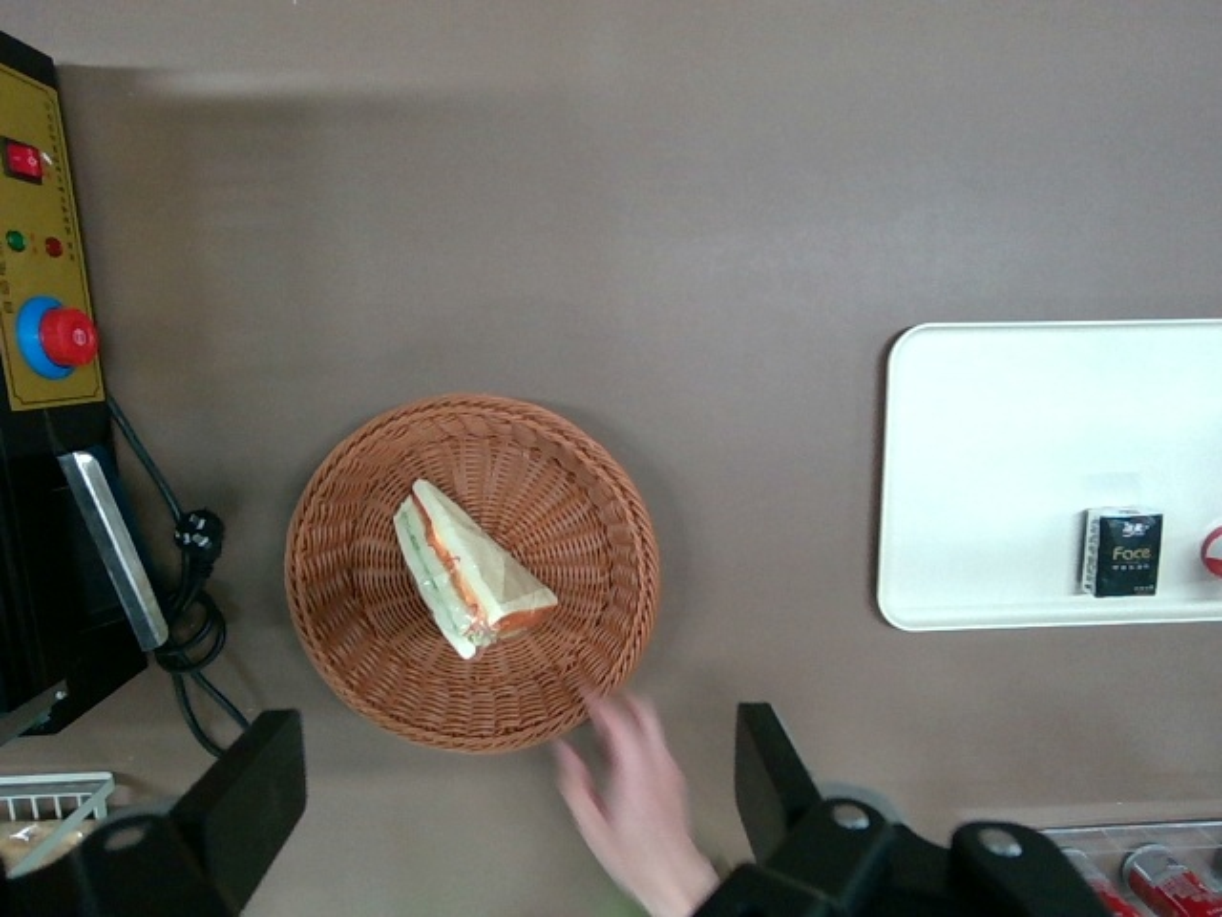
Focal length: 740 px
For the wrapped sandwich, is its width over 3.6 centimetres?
Yes.

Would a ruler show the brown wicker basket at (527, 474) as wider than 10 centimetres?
Yes.

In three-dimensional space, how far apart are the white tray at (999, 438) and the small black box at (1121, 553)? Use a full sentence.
Measured point to point, the white tray at (999, 438) and the small black box at (1121, 553) are 14.3 centimetres apart.

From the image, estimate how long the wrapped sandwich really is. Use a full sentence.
The longest measurement of the wrapped sandwich is around 13.6 centimetres.

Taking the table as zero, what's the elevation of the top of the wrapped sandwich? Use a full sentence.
Measured up from the table, the highest point of the wrapped sandwich is at 12.8 centimetres.

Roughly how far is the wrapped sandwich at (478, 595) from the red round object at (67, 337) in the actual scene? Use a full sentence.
The red round object at (67, 337) lies at a distance from the wrapped sandwich at (478, 595) of about 35.7 centimetres.

